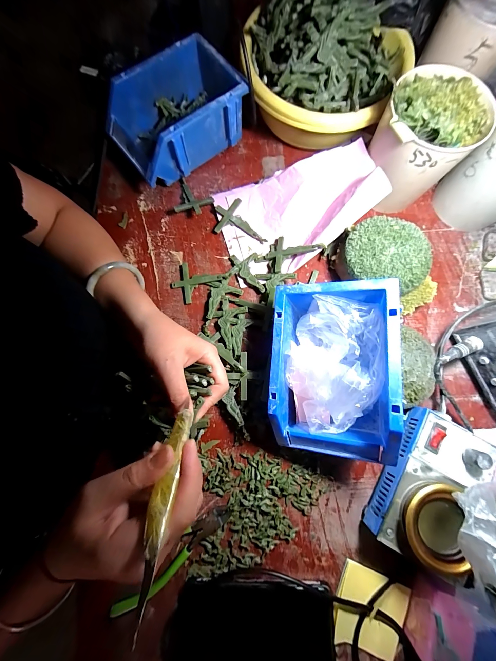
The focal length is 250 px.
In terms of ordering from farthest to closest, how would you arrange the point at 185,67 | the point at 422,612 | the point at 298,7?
the point at 185,67, the point at 298,7, the point at 422,612

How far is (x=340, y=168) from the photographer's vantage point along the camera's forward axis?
347mm

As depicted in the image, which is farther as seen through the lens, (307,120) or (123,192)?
(123,192)

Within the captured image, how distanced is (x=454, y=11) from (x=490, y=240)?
11.49 inches

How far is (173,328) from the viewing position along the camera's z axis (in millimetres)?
267

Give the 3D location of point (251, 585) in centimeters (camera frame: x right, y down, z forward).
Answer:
(0.4, 29.0, 28.9)

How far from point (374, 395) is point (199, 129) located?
0.394 metres

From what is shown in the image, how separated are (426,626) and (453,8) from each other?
28.05 inches

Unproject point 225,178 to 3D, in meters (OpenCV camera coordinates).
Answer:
(-0.035, -0.238, 0.397)

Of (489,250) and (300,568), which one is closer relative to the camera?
(300,568)

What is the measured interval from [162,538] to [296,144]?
495 mm

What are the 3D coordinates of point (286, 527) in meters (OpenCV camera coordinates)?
(0.046, 0.234, 0.302)

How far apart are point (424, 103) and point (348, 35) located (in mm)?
136

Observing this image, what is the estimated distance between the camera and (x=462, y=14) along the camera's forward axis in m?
0.309

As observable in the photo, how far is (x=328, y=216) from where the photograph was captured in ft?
1.102

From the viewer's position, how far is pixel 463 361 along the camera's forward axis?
1.134ft

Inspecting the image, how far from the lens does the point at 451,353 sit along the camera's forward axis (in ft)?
1.006

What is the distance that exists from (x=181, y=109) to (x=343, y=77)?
229 mm

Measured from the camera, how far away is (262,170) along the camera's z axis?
1.303 feet

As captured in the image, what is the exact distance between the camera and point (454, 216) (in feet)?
1.202

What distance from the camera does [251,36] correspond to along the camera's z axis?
0.348 m

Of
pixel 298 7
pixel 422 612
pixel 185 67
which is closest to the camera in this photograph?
pixel 422 612

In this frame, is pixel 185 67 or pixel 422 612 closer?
pixel 422 612
